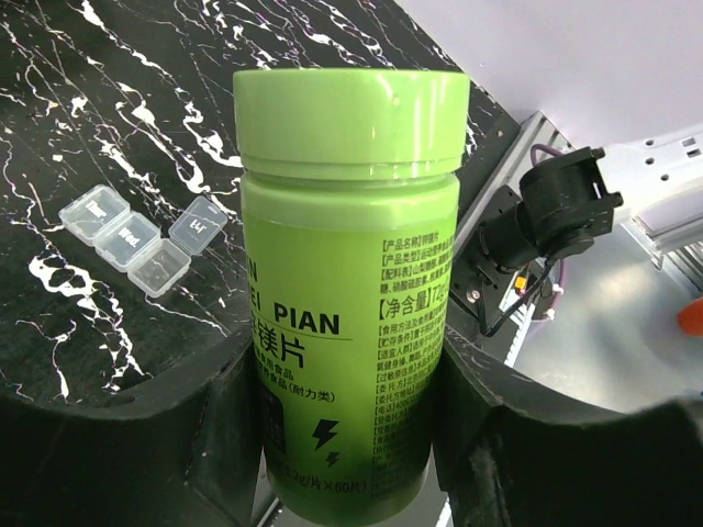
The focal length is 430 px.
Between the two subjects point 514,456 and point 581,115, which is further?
point 581,115

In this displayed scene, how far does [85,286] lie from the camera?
0.982 ft

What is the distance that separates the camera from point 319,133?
72 mm

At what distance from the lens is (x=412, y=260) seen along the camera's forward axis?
0.085 meters

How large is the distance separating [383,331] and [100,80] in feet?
1.283

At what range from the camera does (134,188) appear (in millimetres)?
341

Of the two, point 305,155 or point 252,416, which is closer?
point 305,155

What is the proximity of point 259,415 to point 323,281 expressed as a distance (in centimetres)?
6.1

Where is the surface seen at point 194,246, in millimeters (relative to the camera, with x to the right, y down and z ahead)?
(-118, -16, 319)

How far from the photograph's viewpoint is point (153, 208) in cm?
34.2

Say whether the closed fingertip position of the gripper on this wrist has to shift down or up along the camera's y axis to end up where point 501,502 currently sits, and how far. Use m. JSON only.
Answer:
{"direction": "down", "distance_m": 0.020}

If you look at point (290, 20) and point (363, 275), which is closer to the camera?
point (363, 275)

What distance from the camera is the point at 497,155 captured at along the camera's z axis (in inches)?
23.61

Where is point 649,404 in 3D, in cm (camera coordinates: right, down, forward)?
(37.7, 17.4, 53.9)

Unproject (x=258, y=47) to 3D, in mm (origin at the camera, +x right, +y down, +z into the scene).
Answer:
(-101, -236, 456)

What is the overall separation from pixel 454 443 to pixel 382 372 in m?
0.027

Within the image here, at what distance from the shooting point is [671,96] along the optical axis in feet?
1.928

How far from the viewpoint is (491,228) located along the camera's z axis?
1.550 feet

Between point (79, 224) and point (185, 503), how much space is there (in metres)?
0.281

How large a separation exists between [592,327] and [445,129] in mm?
555

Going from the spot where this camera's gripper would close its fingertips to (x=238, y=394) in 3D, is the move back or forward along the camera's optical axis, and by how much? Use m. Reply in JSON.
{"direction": "back", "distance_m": 0.049}

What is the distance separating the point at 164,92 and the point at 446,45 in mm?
441

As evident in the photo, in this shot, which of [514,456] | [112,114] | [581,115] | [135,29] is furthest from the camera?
[581,115]

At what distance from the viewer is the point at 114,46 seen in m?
0.378

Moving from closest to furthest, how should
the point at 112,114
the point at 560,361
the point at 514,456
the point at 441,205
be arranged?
the point at 514,456 < the point at 441,205 < the point at 112,114 < the point at 560,361

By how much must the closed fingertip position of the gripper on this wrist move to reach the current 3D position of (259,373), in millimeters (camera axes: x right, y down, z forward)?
(-21, 7, -42)

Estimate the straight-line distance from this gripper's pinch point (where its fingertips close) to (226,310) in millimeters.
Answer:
215
